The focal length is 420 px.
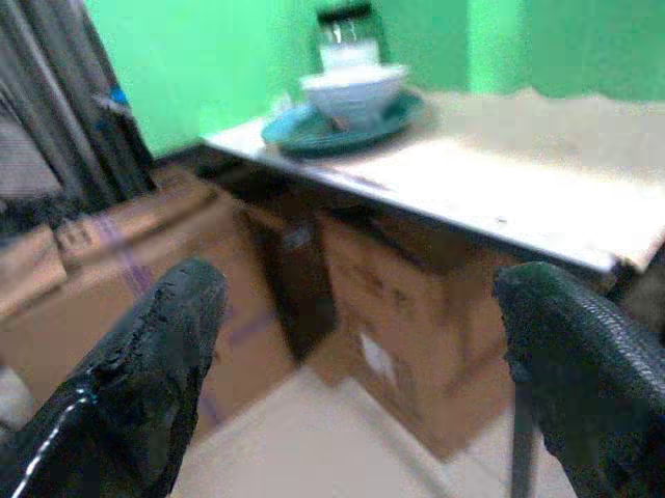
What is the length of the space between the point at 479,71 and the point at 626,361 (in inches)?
25.86

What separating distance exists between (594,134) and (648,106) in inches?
3.83

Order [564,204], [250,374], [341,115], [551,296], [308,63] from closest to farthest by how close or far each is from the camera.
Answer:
[551,296], [564,204], [341,115], [308,63], [250,374]

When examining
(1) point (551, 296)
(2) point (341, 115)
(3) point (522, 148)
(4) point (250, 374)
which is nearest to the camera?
(1) point (551, 296)

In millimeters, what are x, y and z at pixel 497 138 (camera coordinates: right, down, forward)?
(189, -122, 485)

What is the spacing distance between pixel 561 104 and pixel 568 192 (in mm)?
251

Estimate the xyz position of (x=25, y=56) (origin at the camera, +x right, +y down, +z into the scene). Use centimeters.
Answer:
(-95.6, -58.7, 131.6)

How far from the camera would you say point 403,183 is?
42.2 cm

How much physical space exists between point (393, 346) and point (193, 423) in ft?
2.443

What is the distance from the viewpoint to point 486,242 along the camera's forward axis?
33.4cm

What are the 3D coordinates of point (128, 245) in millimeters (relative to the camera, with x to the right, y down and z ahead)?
(-421, 1, 869)

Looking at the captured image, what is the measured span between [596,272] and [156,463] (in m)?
0.287

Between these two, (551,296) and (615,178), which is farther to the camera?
(615,178)

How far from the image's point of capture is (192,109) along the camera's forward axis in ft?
2.334

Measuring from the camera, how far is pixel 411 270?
631mm

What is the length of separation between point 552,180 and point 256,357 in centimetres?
78.8

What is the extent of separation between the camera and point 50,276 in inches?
28.65

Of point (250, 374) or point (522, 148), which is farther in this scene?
point (250, 374)

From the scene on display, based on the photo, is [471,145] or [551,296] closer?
[551,296]

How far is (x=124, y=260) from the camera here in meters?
0.798

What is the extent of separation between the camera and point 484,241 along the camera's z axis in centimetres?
33.5

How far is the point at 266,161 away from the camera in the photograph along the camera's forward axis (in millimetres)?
575

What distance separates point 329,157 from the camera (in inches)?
20.40
